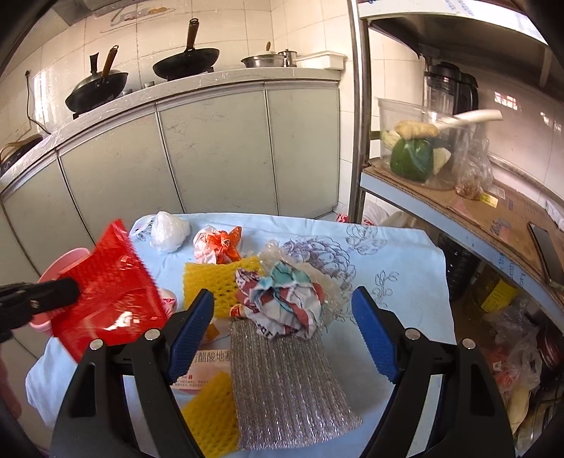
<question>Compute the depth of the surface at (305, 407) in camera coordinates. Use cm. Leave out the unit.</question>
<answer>11.5</answer>
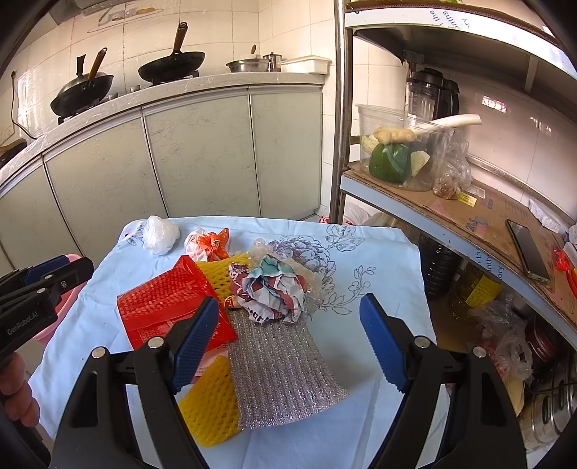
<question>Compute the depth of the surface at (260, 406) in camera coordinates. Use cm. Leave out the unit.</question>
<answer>13.6</answer>
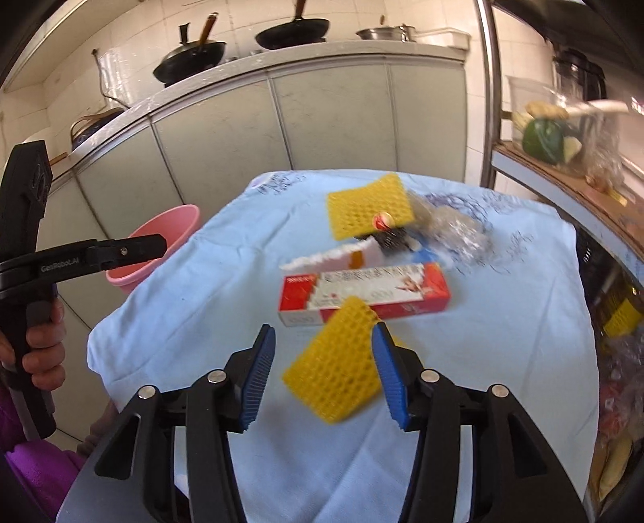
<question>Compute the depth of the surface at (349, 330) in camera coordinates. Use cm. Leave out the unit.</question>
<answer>15.2</answer>
